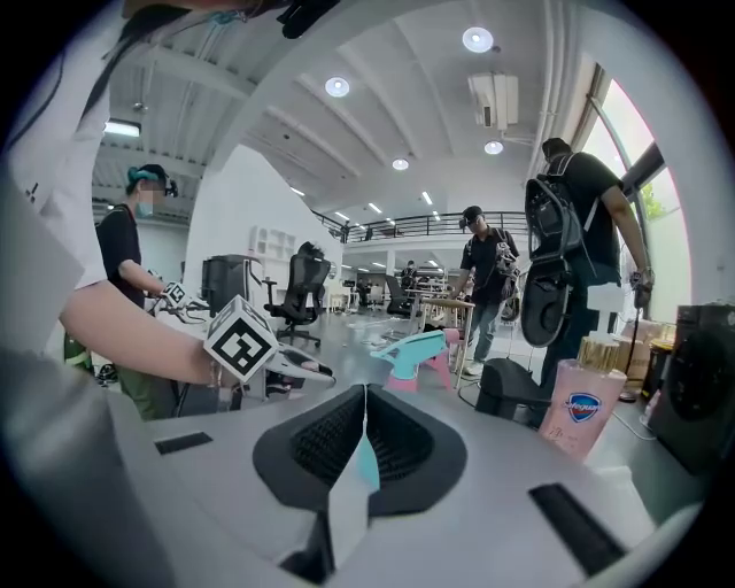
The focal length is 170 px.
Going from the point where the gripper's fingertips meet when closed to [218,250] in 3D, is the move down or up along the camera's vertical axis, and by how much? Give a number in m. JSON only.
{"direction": "up", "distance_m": 0.873}

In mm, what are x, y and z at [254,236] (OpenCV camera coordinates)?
(-2258, -1285, 3006)

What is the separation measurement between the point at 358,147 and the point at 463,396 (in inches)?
308.14

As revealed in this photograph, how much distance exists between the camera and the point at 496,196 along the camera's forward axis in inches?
176.74

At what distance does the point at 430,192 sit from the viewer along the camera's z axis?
5.905 metres

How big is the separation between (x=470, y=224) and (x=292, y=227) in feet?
12.381

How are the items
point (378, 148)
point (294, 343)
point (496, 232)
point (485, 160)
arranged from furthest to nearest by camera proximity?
point (378, 148) → point (485, 160) → point (294, 343) → point (496, 232)

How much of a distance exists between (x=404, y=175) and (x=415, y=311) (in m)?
6.978

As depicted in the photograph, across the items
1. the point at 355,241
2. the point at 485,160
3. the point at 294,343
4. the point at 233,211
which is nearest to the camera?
the point at 294,343

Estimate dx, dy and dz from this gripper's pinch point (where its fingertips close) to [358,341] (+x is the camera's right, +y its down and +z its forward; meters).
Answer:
(-0.108, 0.533, 2.286)

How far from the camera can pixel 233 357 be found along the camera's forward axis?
0.171 m

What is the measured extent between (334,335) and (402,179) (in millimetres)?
7109

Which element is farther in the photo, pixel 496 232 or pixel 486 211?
pixel 486 211

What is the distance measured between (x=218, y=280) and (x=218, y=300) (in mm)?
260

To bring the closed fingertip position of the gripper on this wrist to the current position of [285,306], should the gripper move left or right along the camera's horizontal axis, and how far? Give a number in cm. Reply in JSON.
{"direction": "left", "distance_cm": 82.3}

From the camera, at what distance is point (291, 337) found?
186.6cm

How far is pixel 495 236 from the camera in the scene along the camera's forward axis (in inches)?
51.47

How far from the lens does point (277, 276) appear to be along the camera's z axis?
356.6cm

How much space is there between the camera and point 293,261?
1534mm

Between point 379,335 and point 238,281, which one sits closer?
point 238,281

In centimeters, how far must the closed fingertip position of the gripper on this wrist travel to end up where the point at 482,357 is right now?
190.0

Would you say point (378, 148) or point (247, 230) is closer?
point (247, 230)

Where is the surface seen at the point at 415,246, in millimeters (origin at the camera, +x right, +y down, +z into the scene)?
(1736, -1941, 5992)

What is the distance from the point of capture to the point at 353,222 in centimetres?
849.0

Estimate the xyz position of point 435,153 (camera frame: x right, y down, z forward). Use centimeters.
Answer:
(250.5, -535.6, 496.6)

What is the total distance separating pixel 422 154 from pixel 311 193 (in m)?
5.549

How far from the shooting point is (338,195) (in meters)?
7.454
